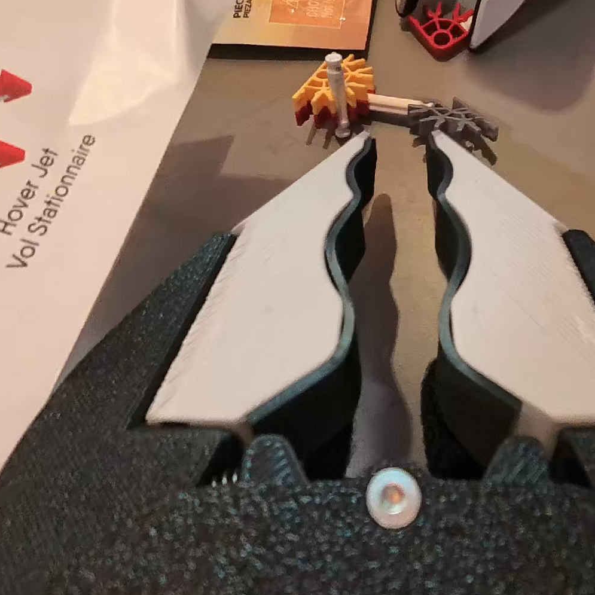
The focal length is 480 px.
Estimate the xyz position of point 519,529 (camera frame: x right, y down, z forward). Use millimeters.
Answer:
(23, 23, 51)

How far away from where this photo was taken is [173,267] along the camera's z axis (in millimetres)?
197

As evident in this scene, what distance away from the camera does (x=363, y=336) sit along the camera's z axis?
171 millimetres

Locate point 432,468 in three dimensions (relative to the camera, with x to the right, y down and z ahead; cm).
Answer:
(4.4, 5.1, 15.8)

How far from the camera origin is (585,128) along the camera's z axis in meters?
0.153

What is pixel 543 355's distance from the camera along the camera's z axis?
68 mm

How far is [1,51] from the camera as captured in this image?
3.03 inches

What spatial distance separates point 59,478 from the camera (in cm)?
7.0

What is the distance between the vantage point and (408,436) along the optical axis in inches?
6.35

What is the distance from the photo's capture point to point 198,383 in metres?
0.076

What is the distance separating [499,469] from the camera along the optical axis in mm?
59
